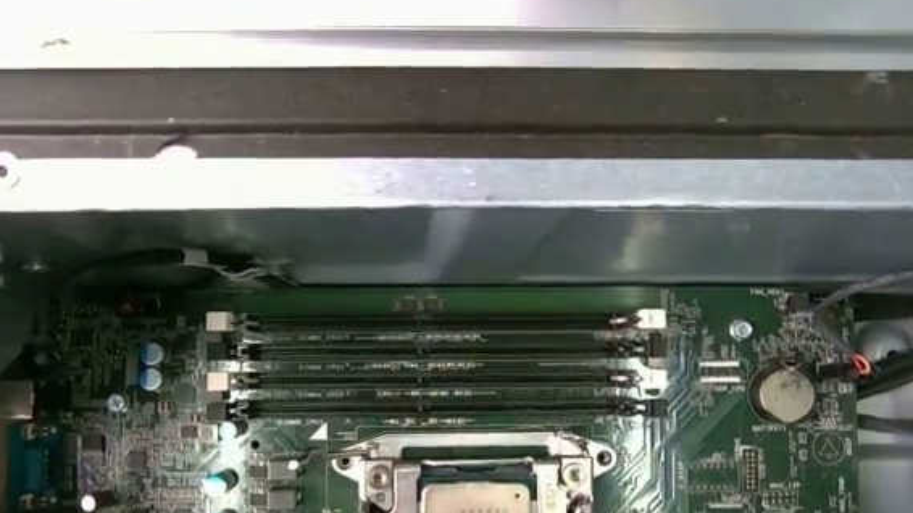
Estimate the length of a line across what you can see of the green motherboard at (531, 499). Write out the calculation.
True size ≈ 29.9 cm
Edge pixels: (28, 488), (857, 507)
Size in the image = sqrt((857 - 28)^2 + (507 - 488)^2) = 829 px
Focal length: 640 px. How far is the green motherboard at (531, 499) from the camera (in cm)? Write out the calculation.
Depth = focal length * true size / size in the image = 640 * 29.9 / 829 = 23.1 cm
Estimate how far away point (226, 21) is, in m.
0.256
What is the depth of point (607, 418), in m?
0.233
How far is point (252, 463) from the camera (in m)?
0.229
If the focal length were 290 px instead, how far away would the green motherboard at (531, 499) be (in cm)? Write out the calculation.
Depth = focal length * true size / size in the image = 290 * 29.9 / 829 = 10.5 cm
